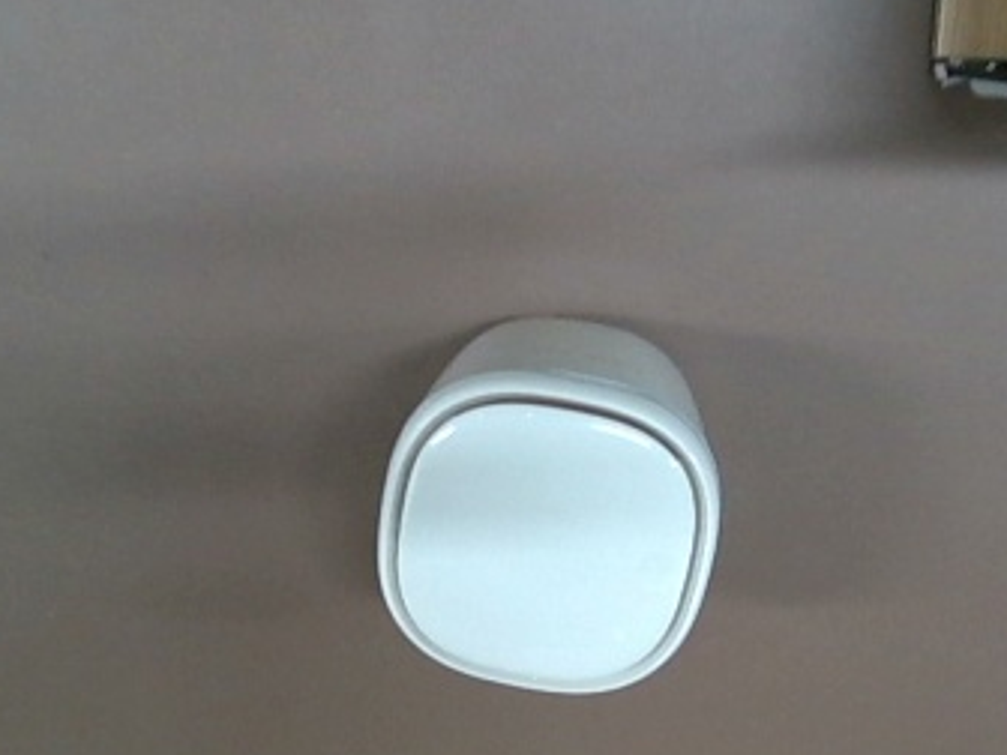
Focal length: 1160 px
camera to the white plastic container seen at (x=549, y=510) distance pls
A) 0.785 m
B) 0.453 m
B) 0.453 m
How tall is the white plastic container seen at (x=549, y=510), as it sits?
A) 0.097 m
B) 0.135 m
B) 0.135 m
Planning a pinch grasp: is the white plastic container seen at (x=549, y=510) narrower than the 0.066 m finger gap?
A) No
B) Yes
A) No
